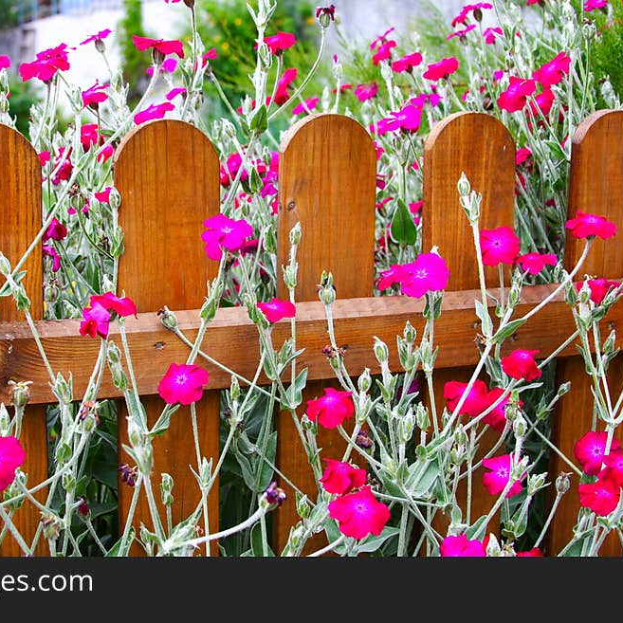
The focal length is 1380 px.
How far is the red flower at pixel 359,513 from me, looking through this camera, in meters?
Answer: ~0.766 m
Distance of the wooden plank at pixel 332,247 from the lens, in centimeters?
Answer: ~91.9 cm
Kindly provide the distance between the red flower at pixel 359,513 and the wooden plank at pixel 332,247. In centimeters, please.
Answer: ~21.7 cm
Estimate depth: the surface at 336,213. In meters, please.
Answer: ~0.916 m
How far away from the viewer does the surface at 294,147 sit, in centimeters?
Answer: ~89.4 cm
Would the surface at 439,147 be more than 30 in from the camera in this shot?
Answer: Yes
